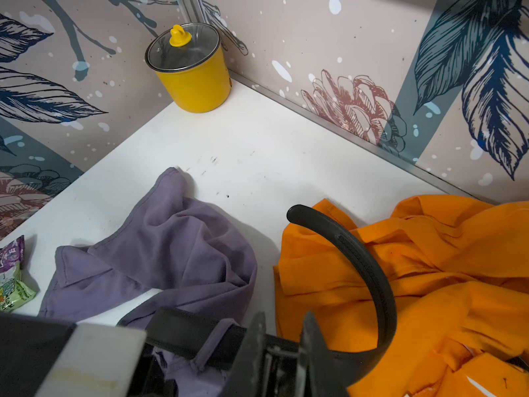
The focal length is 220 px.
gap between jaw tips and the orange trousers at (x=465, y=274)?
Options: 314.4 cm | 32.3 cm | 147.3 cm | 69.0 cm
=> 32.3 cm
Given the gripper's current pointing direction, how far ahead of the fingertips is the soft purple garment at (x=180, y=247)?
Options: 23.8 cm | 13.8 cm | 8.0 cm | 4.6 cm
=> 23.8 cm
right of the claw: the soft purple garment at (x=180, y=247)?
Options: Yes | No
=> No
